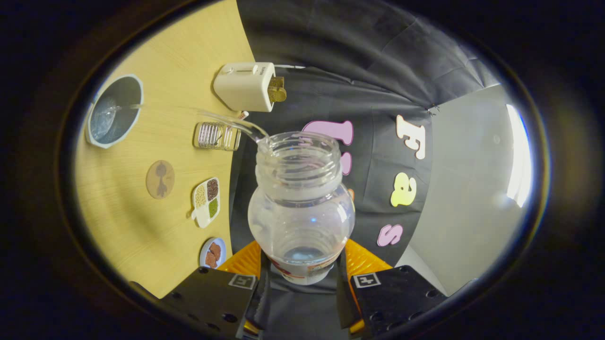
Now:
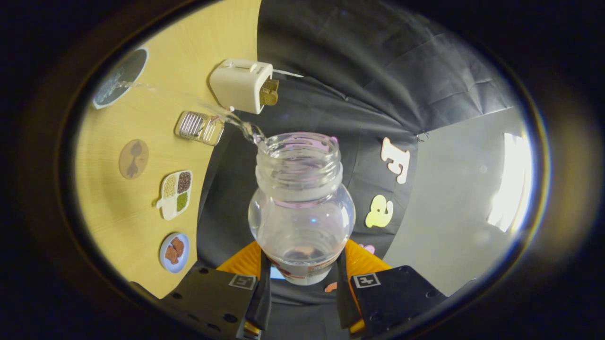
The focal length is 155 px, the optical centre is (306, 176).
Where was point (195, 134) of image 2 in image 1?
[215, 142]
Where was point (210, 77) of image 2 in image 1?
[213, 86]
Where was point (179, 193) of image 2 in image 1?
[210, 201]
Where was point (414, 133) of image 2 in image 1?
[425, 107]
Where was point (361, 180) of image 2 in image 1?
[381, 160]
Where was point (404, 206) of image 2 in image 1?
[427, 181]
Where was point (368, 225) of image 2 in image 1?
[394, 204]
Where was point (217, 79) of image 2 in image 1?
[221, 86]
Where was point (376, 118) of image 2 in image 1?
[385, 97]
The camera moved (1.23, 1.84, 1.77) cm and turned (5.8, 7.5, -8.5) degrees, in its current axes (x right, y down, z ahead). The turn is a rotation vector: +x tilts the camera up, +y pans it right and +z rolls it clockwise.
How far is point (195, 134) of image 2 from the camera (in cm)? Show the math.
Match in image 1: (215, 142)
Lens distortion: too large to triangulate
Depth ≈ 29.2 cm
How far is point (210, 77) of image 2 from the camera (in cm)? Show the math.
Match in image 1: (213, 86)
Lens distortion: too large to triangulate
Depth ≈ 27.3 cm
